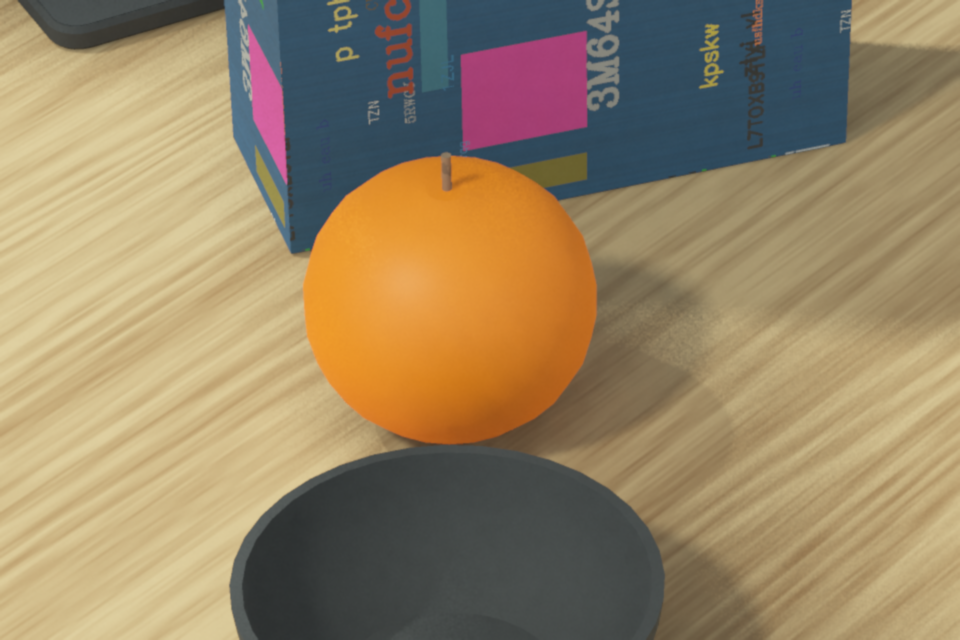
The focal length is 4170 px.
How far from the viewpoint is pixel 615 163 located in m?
1.17

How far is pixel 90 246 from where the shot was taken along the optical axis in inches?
45.49

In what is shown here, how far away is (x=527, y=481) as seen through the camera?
1.02 meters

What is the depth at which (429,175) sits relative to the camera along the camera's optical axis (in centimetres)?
105.9

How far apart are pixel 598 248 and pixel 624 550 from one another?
168 millimetres

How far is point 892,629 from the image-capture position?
3.346ft

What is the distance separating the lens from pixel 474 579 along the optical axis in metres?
1.02

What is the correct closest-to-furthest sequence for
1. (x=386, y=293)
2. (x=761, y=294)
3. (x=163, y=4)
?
(x=386, y=293) → (x=761, y=294) → (x=163, y=4)

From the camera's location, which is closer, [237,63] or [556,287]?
[556,287]

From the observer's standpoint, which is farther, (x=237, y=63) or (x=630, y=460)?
(x=237, y=63)

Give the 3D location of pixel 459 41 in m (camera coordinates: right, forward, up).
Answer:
(-0.006, 1.126, 0.075)

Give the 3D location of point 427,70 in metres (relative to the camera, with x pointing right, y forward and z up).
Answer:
(-0.014, 1.129, 0.068)

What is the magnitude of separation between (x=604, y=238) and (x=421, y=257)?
126 millimetres

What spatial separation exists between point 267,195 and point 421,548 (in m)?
0.17

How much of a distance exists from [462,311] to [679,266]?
0.12 metres

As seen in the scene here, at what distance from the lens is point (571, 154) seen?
1160 millimetres

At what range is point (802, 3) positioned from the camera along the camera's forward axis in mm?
1155

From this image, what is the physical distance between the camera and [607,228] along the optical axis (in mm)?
1158

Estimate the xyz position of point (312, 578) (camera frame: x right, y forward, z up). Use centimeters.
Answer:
(-4.1, 101.2, -6.3)

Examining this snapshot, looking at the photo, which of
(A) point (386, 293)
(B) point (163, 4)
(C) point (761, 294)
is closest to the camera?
(A) point (386, 293)

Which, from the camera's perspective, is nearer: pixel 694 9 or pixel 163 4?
pixel 694 9

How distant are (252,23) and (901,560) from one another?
0.785ft

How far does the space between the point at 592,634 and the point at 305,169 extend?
19.1 centimetres
